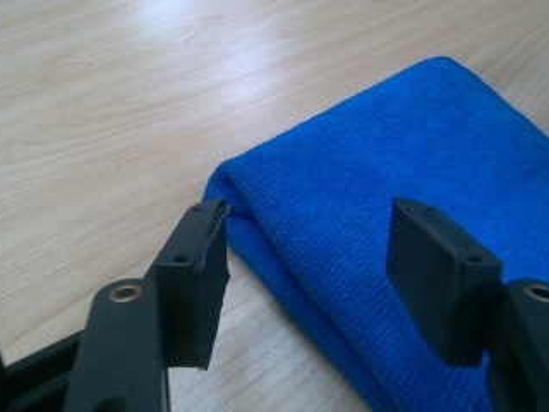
> Depth of the spot at (x=541, y=191) minus depth of the spot at (x=225, y=375)?
3.1 centimetres
> am i right that the spot at (x=362, y=186) is further from camera than the spot at (x=448, y=318)
yes
> Guess how far the spot at (x=179, y=28) is from the lens.
26.2 centimetres
> Estimate how far from the lens the spot at (x=352, y=215) is.
12.3 centimetres
> If I drew a straight line from the spot at (x=364, y=227) to the spot at (x=448, y=318), how long would it be?
5.0 centimetres
> How far off is the spot at (x=364, y=227) from whoever took this picture?
11.9 centimetres
> Distance between the spot at (x=179, y=28) and the spot at (x=225, y=375) please
23.4 centimetres
> The spot at (x=541, y=191) and the spot at (x=362, y=186): distance?
8.2 centimetres
